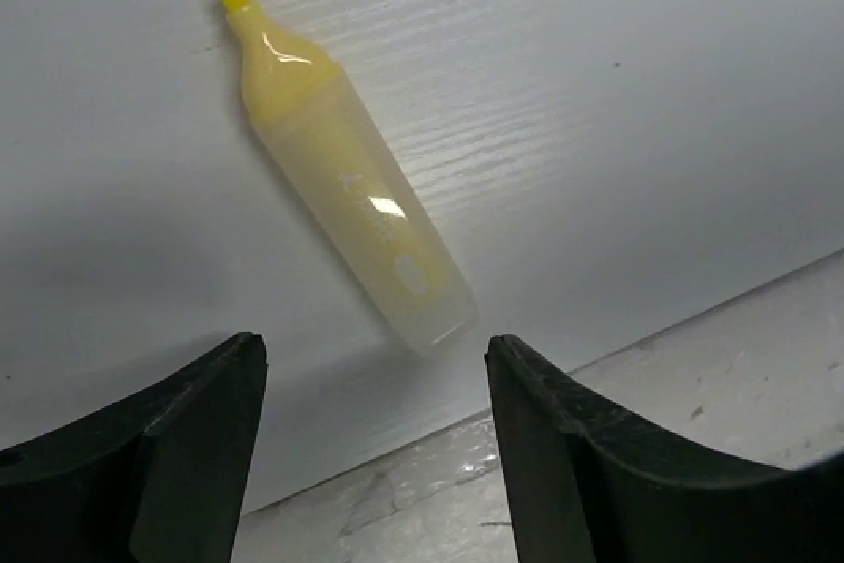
From the tips of the fingers, how far forward along the approach axis is the yellow highlighter? Answer: Approximately 3.2 cm
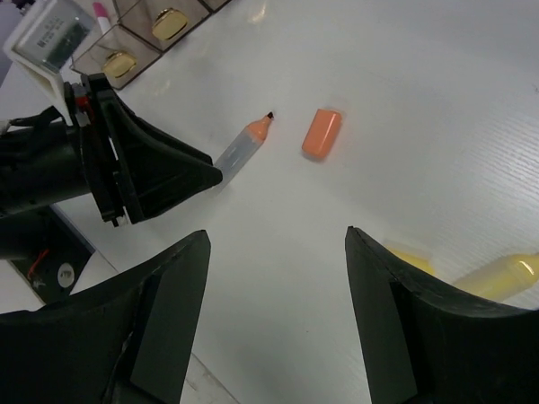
From the tips of the fingers, how far forward along the approach axis is the yellow highlighter? Answer: Approximately 2.9 cm
